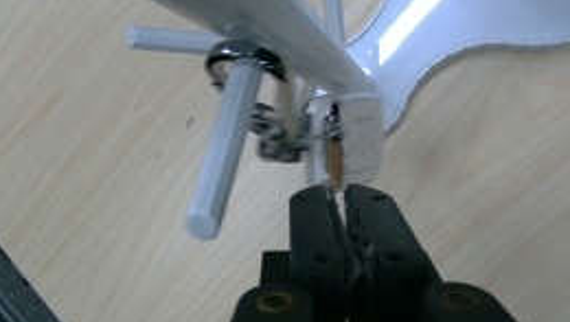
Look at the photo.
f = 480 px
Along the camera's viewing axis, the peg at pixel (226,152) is 85 mm out.
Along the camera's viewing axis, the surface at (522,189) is 275 mm out.
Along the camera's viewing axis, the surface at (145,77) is 345 mm out.
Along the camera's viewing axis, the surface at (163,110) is 341 mm out.
